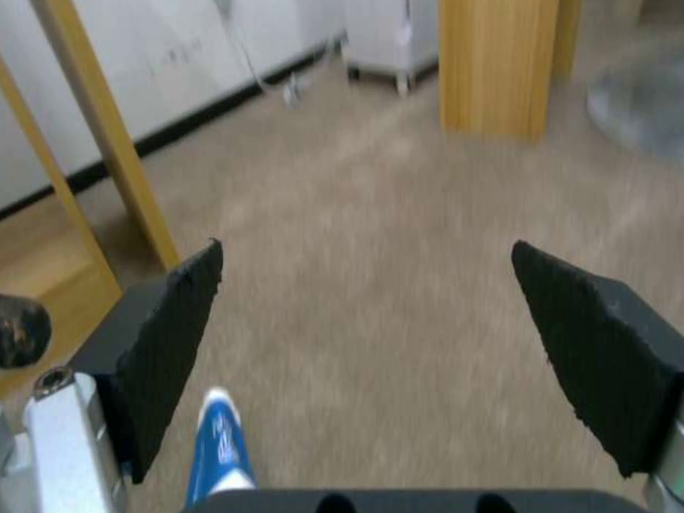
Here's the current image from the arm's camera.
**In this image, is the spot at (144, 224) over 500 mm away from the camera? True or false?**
True.

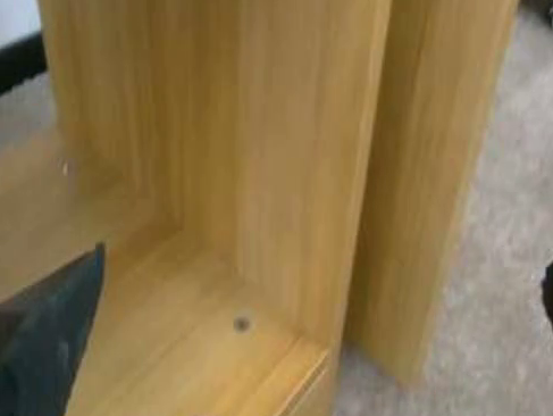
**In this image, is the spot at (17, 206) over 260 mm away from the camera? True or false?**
True.

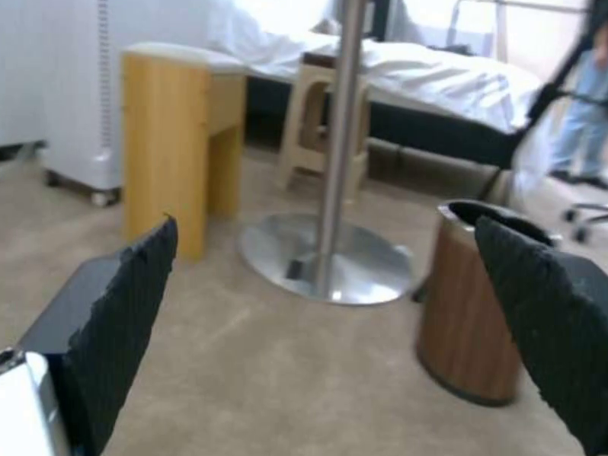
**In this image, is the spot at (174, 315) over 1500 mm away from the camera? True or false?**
False.

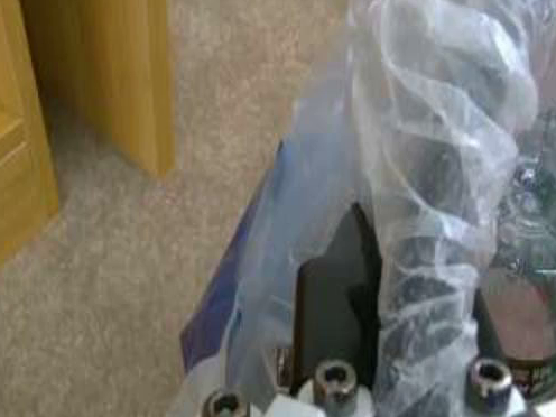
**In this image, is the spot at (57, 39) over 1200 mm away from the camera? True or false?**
False.

